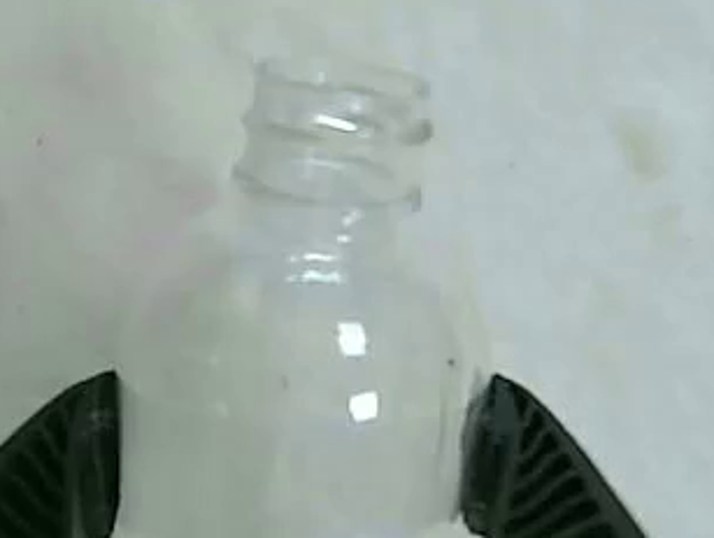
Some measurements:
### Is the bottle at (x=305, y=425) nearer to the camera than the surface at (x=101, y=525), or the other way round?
The surface at (x=101, y=525) is in front.

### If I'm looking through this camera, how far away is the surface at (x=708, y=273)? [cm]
That's 17.6 cm.

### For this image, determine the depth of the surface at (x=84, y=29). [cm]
It's 16.3 cm away.

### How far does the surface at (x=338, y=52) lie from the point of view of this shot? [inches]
Around 6.7 in.

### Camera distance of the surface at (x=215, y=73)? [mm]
About 166 mm from the camera.

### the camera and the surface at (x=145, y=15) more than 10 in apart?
No

